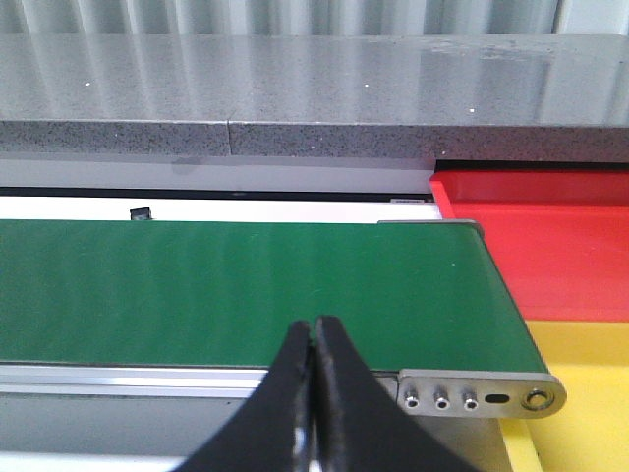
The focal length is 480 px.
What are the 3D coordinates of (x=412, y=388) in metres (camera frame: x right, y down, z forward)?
(0.049, 0.080, 0.237)

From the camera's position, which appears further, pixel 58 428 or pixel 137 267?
pixel 137 267

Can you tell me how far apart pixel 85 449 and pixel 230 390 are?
0.344ft

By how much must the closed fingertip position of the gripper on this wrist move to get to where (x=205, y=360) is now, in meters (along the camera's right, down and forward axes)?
(-0.057, 0.038, 0.133)

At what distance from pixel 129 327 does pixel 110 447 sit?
0.237ft

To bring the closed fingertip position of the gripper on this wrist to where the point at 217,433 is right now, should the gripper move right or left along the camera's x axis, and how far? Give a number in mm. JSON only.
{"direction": "left", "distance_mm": 16}

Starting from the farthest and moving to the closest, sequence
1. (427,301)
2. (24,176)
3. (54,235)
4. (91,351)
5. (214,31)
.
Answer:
1. (214,31)
2. (24,176)
3. (54,235)
4. (427,301)
5. (91,351)

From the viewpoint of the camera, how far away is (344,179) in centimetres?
55.6

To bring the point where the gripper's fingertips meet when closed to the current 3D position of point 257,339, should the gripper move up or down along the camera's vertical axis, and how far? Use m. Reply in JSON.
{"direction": "down", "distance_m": 0.030}

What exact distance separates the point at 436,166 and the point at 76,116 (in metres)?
0.40

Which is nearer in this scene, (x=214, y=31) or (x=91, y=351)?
(x=91, y=351)

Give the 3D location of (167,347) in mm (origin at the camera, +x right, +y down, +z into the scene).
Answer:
(-76, 65, 258)

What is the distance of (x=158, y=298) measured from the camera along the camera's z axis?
29.4 cm

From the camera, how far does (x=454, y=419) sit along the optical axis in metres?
0.26

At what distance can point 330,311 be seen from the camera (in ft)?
0.92

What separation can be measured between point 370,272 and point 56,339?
186 millimetres

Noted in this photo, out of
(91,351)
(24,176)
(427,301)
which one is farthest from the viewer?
(24,176)

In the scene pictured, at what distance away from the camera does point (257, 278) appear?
1.016 ft

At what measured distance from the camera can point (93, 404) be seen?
260 millimetres

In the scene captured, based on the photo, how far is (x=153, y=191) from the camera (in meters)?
0.57

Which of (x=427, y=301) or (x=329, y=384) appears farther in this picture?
(x=427, y=301)

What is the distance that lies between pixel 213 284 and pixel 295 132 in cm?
25.1

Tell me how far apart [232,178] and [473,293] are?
34.0 cm

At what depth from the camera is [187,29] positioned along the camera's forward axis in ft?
3.53

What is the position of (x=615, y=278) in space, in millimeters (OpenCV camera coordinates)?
(262, 47, 421)

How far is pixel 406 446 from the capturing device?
0.07m

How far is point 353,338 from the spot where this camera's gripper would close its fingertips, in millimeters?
148
